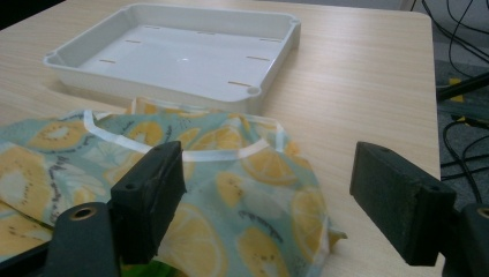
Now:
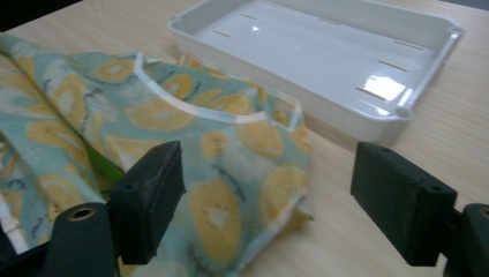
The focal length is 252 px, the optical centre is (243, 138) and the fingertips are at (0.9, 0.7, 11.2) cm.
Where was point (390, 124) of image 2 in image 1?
[246, 101]
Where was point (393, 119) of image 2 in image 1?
[246, 97]
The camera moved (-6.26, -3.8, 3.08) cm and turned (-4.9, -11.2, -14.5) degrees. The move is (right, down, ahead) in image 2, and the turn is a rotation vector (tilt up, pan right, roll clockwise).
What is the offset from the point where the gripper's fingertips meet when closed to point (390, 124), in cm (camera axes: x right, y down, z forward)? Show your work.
In image 1: (246, 101)
Lens distortion: small
With the camera's turn undone = (246, 101) rotated by (4.9, 11.2, 14.5) degrees = (308, 86)
Parallax in x = 308 − 390 = -82 px
Pixels from centre = 308 − 243 = 65 px
Depth = (focal length × move right − pixels from centre × move ahead) ÷ parallax = (252 × (-6.26) − 65 × 3.08) ÷ (-82) = (-1577.52 − 200.2) ÷ (-82) = -1777.72 ÷ (-82) = 21.7 cm
Right of the camera = (x − centre x) × depth ÷ focal length = (390 − 243) × 21.7 ÷ 252 = 12.7 cm
Down from the camera = (y − centre y) × depth ÷ focal length = (124 − 138) × 21.7 ÷ 252 = -1.2 cm
From the fingertips = (right, down, depth) − fingertips = (12.7, -1.2, 21.7) − (0.9, 0.7, 11.2) = (11.8, -1.9, 10.5) cm
Is that point where the fingertips would close? no
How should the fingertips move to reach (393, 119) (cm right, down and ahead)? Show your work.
In image 1: (246, 97)
Lens distortion: small
With the camera's turn undone = (246, 97) rotated by (4.9, 11.2, 14.5) degrees = (310, 82)
Parallax in x = 310 − 393 = -83 px
Pixels from centre = 310 − 243 = 67 px
Depth = (focal length × move right − pixels from centre × move ahead) ÷ parallax = (252 × (-6.26) − 67 × 3.08) ÷ (-83) = (-1577.52 − 206.36) ÷ (-83) = -1783.88 ÷ (-83) = 21.5 cm
Right of the camera = (x − centre x) × depth ÷ focal length = (393 − 243) × 21.5 ÷ 252 = 12.8 cm
Down from the camera = (y − centre y) × depth ÷ focal length = (119 − 138) × 21.5 ÷ 252 = -1.6 cm
From the fingertips = (right, down, depth) − fingertips = (12.8, -1.6, 21.5) − (0.9, 0.7, 11.2) = (11.9, -2.3, 10.3) cm
Is that point where the fingertips would close? no
